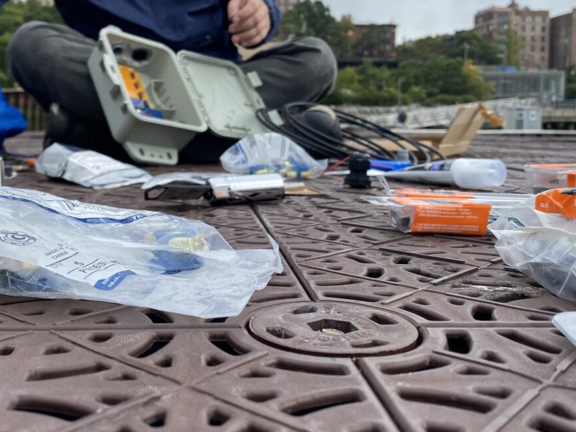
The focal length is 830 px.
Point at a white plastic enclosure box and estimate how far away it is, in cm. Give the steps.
Pixel: (170, 96)
Edges: (92, 77), (278, 123)
Size in pixels = √((278 - 92)² + (123 - 77)²) = 192 px
Real size ≈ 32.6 cm
Distance from the camera = focal length · real size / size in pixels = 830 · 32.6 / 192 = 140.9 cm
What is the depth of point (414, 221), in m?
0.80
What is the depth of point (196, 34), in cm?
154.5
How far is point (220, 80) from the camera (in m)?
1.50
